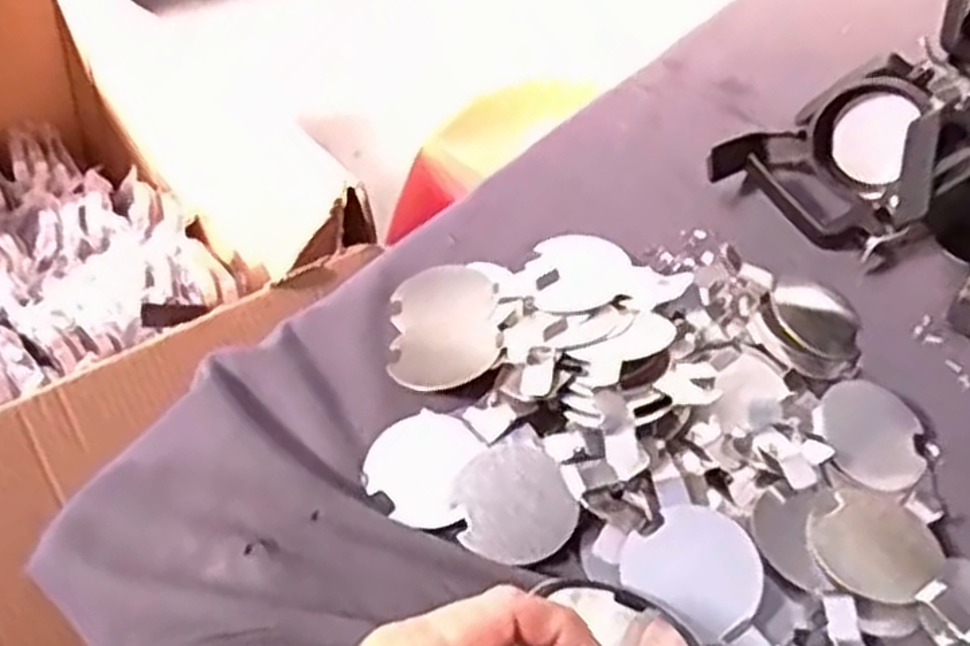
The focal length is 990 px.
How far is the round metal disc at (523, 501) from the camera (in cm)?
42.9
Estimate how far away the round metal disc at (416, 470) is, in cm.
44.6
